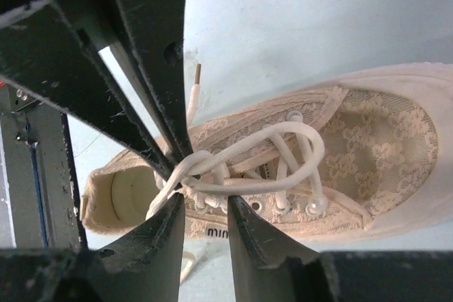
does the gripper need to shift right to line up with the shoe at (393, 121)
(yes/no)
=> Yes.
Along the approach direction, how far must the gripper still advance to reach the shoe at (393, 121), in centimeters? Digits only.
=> 2.8
